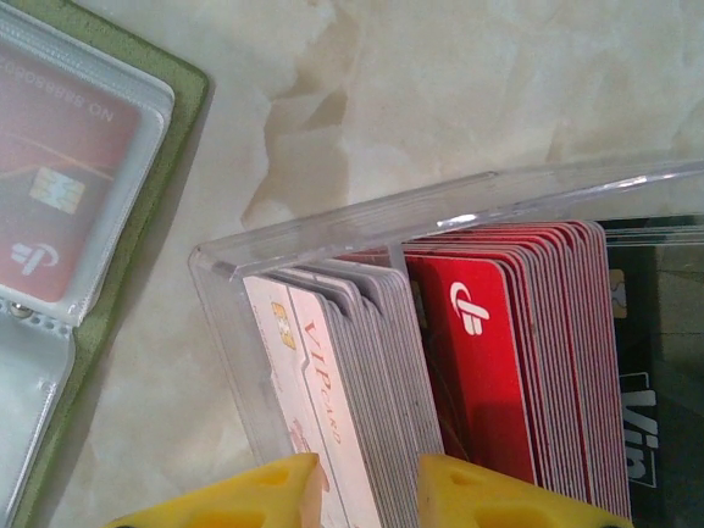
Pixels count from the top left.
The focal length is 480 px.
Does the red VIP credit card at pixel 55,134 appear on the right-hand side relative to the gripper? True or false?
false
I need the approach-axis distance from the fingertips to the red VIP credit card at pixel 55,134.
53 mm
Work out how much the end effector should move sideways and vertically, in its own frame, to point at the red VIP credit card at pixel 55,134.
left 77 mm and up 58 mm
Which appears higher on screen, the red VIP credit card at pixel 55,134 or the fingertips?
the red VIP credit card at pixel 55,134
